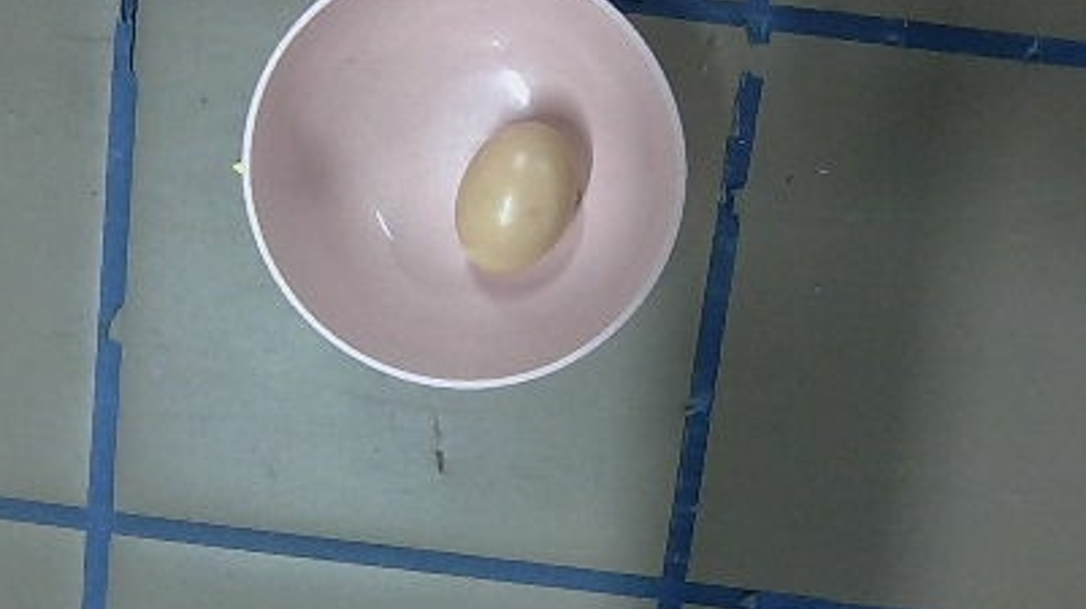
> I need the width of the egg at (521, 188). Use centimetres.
roughly 4.1cm
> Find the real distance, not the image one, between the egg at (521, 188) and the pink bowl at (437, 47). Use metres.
roughly 0.063m
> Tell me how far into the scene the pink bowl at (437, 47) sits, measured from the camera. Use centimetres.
roughly 47.0cm
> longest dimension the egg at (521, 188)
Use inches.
roughly 2.3in
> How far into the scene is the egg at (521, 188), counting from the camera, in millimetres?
roughly 462mm
